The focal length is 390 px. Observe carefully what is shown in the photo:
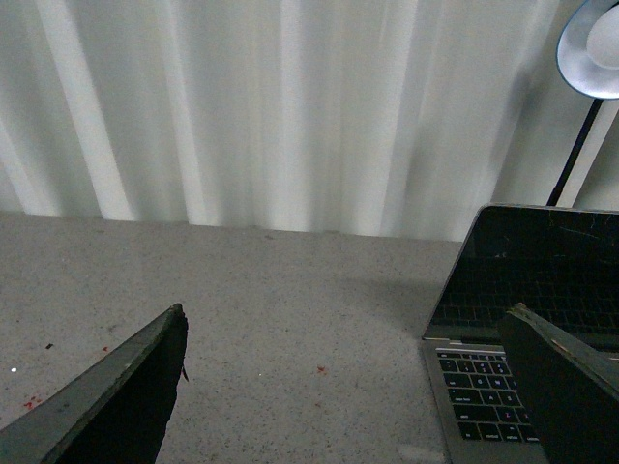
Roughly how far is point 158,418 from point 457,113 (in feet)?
1.921

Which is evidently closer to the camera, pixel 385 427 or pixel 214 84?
pixel 385 427

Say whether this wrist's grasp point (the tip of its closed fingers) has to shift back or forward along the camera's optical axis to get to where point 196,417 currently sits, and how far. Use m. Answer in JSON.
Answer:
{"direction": "forward", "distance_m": 0.257}

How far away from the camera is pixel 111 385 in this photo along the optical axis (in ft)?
0.226

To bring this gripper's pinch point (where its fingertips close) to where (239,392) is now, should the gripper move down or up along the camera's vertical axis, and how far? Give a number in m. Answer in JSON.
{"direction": "down", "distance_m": 0.133}

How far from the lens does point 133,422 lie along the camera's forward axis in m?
0.074

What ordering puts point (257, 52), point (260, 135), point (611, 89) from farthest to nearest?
point (260, 135)
point (257, 52)
point (611, 89)

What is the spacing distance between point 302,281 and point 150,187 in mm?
314

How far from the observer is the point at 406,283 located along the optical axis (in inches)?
21.83

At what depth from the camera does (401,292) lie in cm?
53.7

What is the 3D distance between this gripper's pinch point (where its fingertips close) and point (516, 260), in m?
0.311

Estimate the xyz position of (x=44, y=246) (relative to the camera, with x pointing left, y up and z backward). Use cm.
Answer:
(40.4, -1.3, -58.5)

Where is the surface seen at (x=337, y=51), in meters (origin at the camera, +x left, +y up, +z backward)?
(-0.038, 0.252, -0.519)

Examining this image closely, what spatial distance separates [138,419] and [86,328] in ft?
1.442

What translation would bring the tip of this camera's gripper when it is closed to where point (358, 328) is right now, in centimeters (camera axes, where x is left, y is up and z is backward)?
(-5.1, -8.9, -37.0)

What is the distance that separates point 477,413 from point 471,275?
0.133m

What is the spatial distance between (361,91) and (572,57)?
248 mm

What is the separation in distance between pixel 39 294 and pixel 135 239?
0.159 m

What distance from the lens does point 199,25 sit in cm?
50.3

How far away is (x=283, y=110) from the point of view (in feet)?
1.803

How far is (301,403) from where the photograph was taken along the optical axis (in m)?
0.378

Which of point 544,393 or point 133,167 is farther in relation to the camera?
point 133,167

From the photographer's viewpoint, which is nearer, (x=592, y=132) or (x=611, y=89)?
(x=611, y=89)

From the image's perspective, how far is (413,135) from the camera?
572mm

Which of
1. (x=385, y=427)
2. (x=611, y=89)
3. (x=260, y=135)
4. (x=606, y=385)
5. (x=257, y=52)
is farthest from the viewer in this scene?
(x=260, y=135)

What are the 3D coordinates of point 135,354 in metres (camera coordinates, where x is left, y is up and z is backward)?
(0.035, -0.023, -0.077)

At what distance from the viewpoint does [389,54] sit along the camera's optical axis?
0.505m
